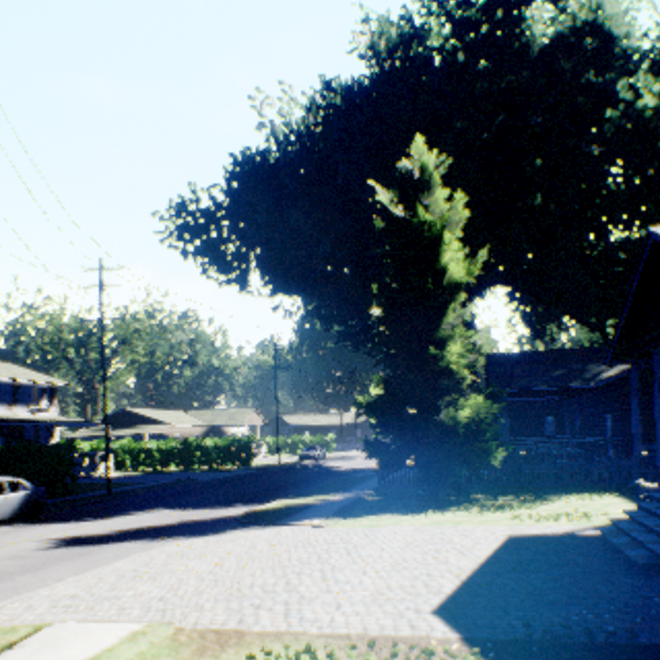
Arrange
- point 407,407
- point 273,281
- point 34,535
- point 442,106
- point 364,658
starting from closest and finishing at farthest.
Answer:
point 364,658 < point 34,535 < point 407,407 < point 442,106 < point 273,281

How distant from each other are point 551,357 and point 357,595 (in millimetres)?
26368

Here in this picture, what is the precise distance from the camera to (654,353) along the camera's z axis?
16334mm

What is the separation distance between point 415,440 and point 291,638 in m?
16.4

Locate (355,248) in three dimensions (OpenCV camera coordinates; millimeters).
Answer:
(1750, -5323, 47685)

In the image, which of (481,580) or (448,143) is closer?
(481,580)

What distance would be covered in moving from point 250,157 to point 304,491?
1135 inches

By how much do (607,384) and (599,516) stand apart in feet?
42.7

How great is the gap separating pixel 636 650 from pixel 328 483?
89.7ft

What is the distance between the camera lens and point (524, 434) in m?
59.2

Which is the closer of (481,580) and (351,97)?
(481,580)

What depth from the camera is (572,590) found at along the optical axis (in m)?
10.2

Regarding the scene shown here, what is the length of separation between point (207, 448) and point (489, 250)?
101 ft

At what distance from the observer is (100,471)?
5307 centimetres

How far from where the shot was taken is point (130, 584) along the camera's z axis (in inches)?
450

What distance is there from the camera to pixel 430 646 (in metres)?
7.65

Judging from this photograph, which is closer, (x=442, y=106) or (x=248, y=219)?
(x=442, y=106)

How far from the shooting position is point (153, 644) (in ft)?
26.6

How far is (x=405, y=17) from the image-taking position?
52979 millimetres

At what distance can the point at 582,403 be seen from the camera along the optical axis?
39793 mm

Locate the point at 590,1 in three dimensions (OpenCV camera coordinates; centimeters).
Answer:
(1792, -2209, 5015)

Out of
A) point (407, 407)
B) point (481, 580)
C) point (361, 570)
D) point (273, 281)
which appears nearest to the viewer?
point (481, 580)

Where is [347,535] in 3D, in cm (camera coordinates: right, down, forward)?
(46, 549, 1688)
